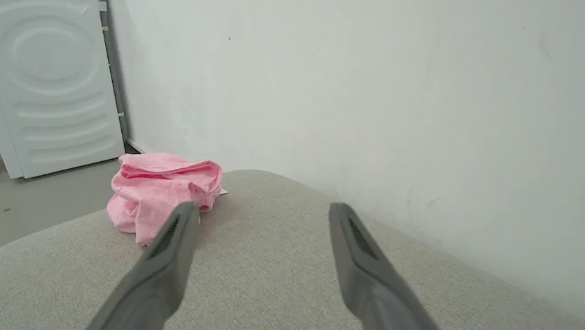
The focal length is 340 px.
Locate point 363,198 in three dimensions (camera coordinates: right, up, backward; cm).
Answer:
(13.1, -6.3, -65.8)

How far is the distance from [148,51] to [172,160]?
3.131ft

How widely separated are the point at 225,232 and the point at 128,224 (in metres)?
0.12

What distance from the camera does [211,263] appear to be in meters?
0.35

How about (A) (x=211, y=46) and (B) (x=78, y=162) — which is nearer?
(A) (x=211, y=46)

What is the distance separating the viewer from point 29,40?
48.25 inches

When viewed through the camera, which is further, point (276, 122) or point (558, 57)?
point (276, 122)

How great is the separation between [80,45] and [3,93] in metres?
0.35

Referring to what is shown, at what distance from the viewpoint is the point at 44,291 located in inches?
12.66

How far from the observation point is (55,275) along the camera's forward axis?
343 mm

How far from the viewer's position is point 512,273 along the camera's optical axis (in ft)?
1.61

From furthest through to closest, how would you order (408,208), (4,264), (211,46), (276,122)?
(211,46) > (276,122) > (408,208) > (4,264)

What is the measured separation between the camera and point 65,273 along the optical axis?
1.127 feet

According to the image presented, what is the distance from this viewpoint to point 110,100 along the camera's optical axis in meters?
1.51

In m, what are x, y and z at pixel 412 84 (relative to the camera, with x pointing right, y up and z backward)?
(0.175, 0.118, -0.525)

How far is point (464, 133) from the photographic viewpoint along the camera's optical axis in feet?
1.61

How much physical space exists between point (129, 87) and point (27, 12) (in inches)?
17.95

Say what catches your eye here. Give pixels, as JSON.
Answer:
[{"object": "small white scrap", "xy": [221, 192]}]
